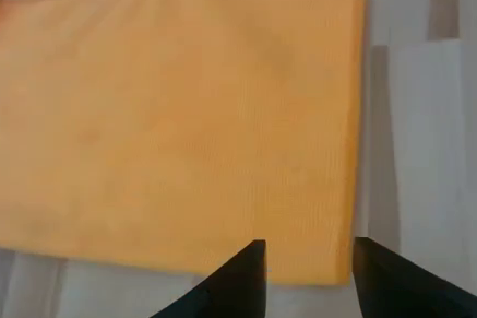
Question: Euclidean distance, fingertips → the orange towel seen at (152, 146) (inches)? Leave out the unit.
Answer: 5.6

